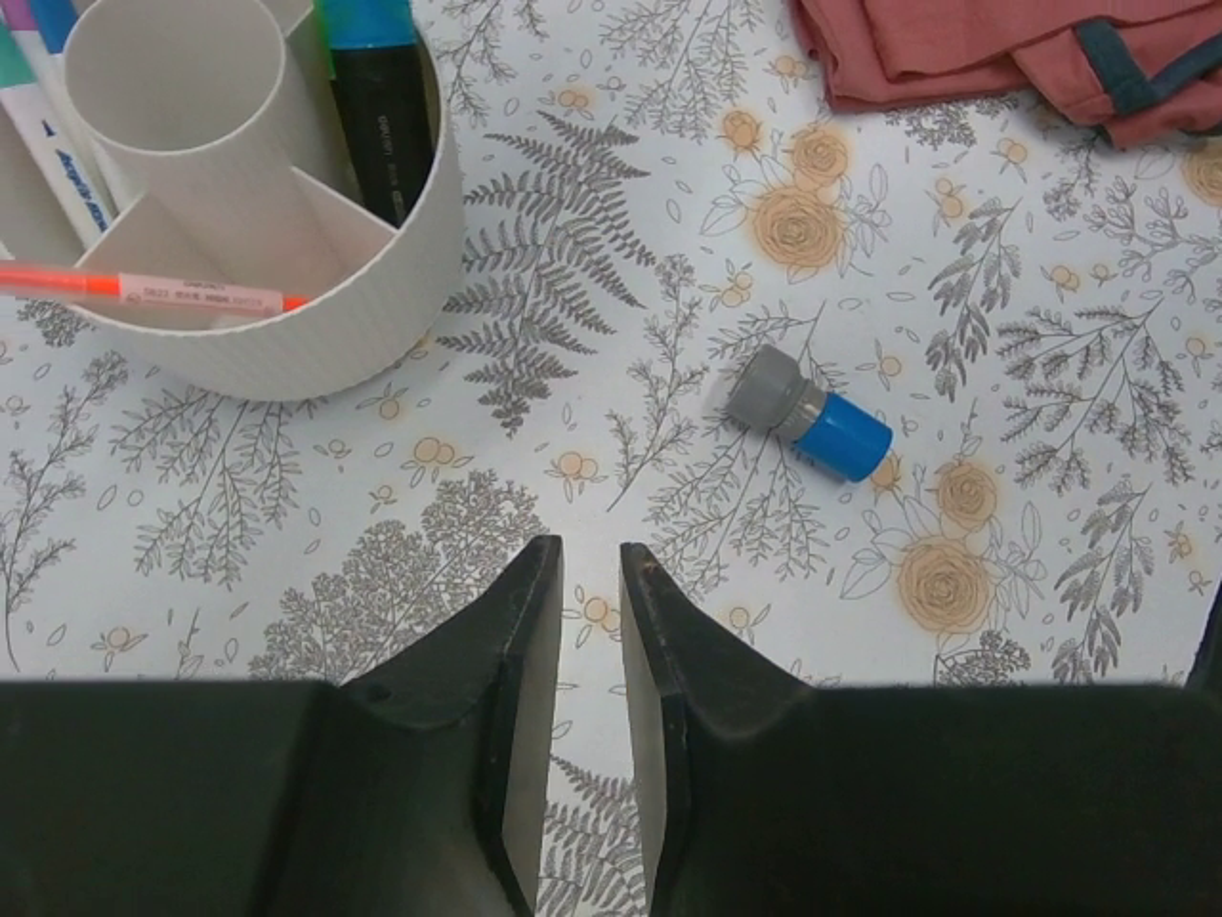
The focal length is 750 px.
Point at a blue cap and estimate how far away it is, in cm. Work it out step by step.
Location: (846, 438)
Endpoints: (815, 421), (880, 461)
Span in pixels = √((880 - 815)² + (461 - 421)²) = 76 px
Actual span ≈ 3.0 cm
Distance = focal length · actual span / span in pixels = 750 · 3.0 / 76 = 29.6 cm
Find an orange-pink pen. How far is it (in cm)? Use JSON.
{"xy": [31, 281], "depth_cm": 20.9}
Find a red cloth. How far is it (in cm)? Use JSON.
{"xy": [888, 52], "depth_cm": 35.1}
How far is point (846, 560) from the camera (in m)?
0.31
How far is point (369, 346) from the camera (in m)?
0.27
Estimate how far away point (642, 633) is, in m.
0.10
